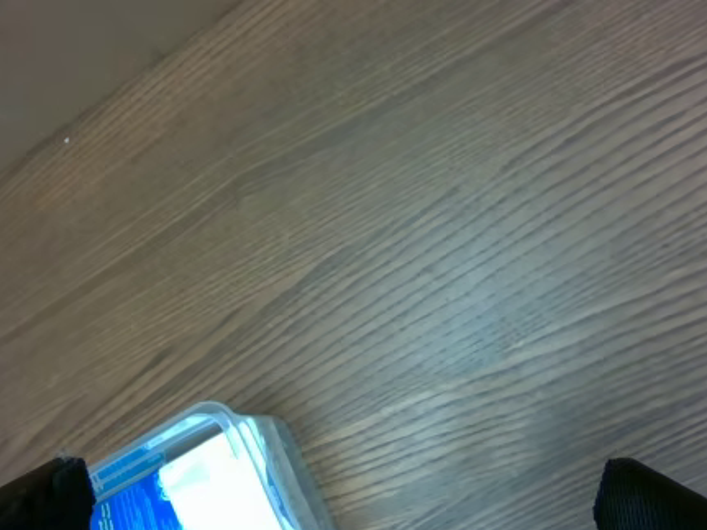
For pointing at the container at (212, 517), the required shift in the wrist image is down.
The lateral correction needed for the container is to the left.
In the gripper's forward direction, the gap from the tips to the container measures 0.19 meters.
